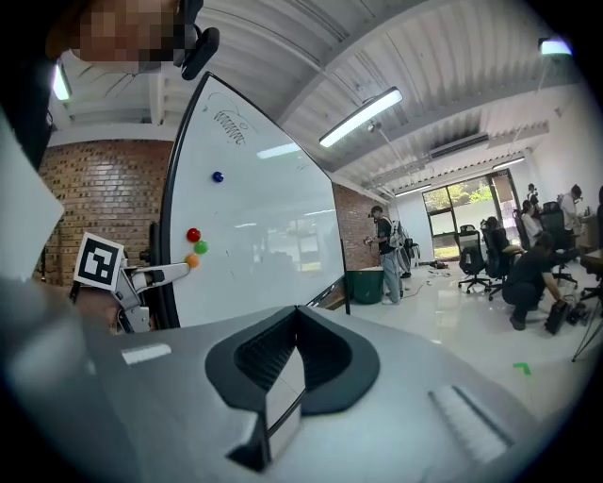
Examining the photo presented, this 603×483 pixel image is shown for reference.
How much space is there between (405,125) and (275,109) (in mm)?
1749

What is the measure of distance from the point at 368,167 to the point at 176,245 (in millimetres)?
3169

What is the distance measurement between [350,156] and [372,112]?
1.213m

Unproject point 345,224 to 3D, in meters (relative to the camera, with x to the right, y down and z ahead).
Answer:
(0.755, -0.244, 2.481)

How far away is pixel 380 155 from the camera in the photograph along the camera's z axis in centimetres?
217.7

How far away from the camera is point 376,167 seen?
8.470ft

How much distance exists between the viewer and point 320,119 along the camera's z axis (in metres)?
1.490

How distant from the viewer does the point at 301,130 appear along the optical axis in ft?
5.435

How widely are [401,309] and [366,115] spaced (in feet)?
7.750

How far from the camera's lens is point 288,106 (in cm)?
114.0

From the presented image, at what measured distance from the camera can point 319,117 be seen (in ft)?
4.792

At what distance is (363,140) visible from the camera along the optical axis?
1868 millimetres

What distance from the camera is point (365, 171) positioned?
2.712 m

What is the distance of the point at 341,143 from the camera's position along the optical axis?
6.409 ft

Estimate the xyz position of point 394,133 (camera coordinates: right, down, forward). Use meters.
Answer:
(1.316, -1.503, 1.574)

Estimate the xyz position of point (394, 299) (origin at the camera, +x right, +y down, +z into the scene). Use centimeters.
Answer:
(134.7, 91.3, 179.9)

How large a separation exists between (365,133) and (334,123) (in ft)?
1.715
